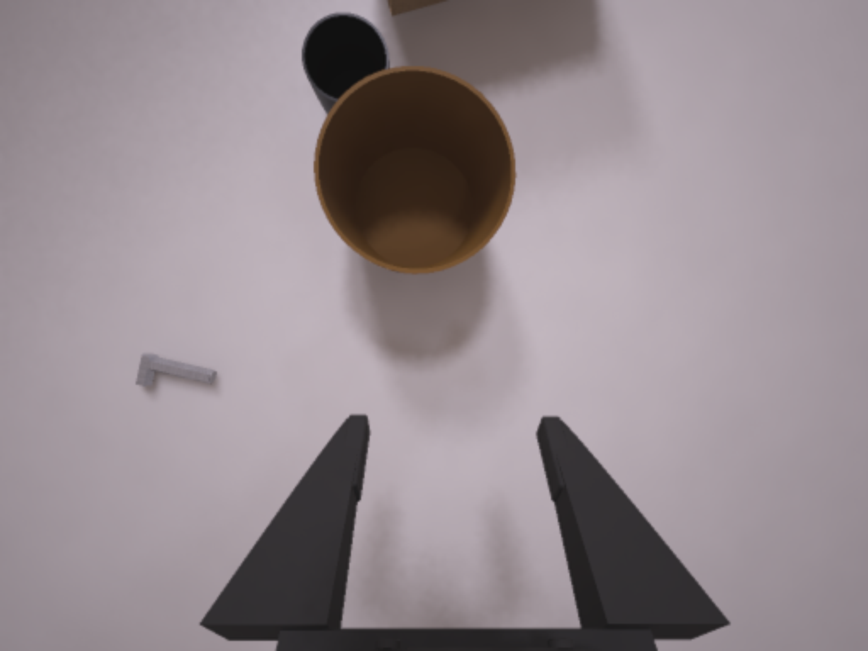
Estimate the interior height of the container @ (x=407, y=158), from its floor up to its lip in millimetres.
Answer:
70
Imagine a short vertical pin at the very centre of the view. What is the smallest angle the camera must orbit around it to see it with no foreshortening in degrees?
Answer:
84
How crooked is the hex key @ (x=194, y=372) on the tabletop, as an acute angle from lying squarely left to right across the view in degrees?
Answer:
14
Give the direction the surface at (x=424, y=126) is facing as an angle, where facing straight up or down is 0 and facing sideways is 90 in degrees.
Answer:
83
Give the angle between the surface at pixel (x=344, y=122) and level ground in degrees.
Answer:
87
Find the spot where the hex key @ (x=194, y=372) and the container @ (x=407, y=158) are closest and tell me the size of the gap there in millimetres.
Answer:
124
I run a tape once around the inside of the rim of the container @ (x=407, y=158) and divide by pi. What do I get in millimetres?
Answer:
88
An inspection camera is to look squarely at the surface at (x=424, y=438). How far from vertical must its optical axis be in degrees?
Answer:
0
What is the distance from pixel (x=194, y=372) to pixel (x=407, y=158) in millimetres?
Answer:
190
